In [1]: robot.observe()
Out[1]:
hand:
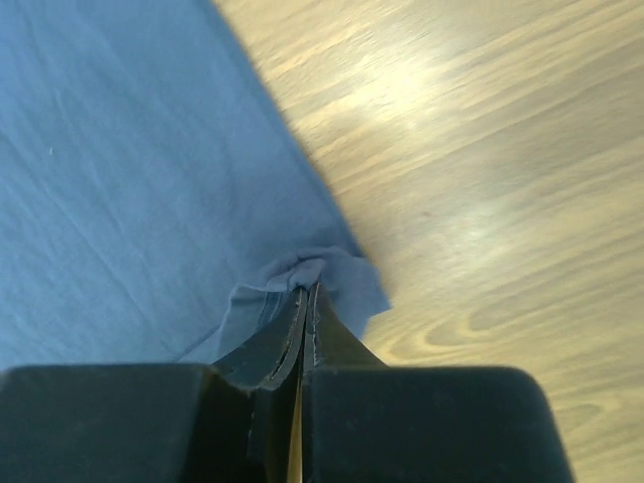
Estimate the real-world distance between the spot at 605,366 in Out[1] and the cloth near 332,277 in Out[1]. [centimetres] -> 15.7 centimetres.
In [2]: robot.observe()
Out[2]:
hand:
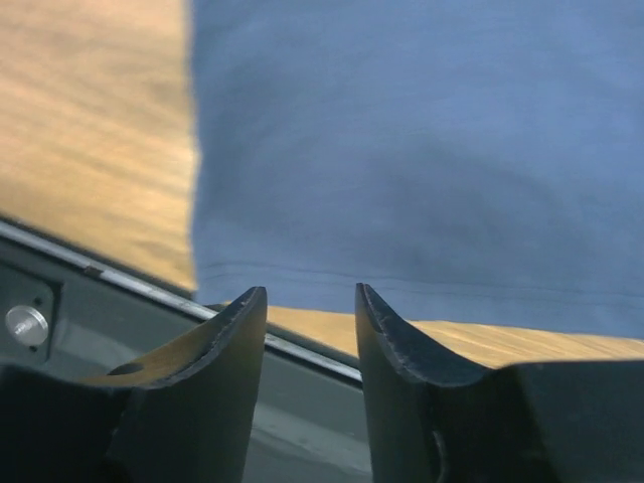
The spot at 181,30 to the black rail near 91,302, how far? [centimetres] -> 18.4 centimetres.
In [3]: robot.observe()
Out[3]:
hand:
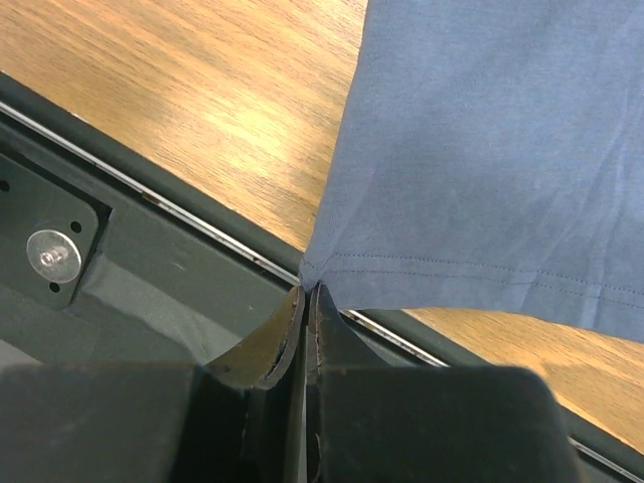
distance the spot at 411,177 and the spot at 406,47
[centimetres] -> 5.3 centimetres.
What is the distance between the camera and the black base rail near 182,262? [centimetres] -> 20.9 centimetres.
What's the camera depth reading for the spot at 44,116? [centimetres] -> 19.2 centimetres.
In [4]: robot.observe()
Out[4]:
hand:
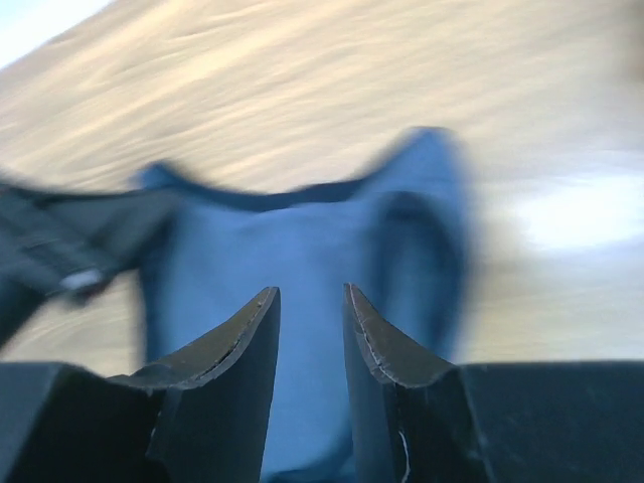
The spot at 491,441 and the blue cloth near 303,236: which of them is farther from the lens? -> The blue cloth near 303,236.
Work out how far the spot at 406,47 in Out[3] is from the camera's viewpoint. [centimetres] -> 16.0 centimetres.
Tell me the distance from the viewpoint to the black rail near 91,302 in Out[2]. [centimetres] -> 26.8 centimetres.
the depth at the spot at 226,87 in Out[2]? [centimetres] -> 20.8 centimetres.
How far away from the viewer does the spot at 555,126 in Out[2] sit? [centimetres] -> 19.1 centimetres.
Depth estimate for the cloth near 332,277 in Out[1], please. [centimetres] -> 19.4 centimetres.
